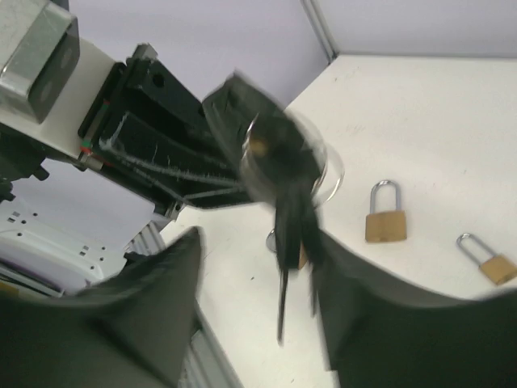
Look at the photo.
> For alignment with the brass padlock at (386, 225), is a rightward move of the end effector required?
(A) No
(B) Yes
(B) Yes
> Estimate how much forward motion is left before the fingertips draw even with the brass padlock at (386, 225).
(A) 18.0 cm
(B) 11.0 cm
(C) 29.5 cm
(A) 18.0 cm
